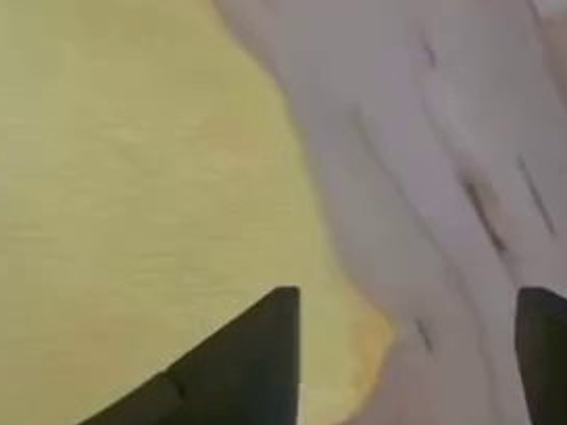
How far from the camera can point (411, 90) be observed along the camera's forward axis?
0.221 meters

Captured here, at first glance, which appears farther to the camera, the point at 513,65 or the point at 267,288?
the point at 513,65

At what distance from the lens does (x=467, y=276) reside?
215mm

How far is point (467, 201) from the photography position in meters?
0.218

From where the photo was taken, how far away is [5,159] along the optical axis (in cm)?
20.0

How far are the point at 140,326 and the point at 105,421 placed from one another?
5.32 inches

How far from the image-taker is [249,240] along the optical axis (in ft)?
0.677

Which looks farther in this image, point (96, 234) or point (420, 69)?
point (420, 69)

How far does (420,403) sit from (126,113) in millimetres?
125

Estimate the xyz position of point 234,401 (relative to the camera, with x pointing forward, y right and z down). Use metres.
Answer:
(0.069, -0.005, 0.019)

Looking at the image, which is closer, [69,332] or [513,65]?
[69,332]

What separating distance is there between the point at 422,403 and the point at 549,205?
0.079m

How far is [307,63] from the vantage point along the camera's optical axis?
0.713 feet

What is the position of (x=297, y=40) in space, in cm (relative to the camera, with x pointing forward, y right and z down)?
(21.8, 0.5, -5.6)

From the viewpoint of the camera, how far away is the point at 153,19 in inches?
8.35

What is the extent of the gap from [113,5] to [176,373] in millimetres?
162

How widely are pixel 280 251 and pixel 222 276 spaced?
19 millimetres

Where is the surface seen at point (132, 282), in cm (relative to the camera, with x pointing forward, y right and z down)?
(20.0, -4.3, 2.0)

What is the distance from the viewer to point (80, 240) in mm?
200

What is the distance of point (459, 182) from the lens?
0.219 m
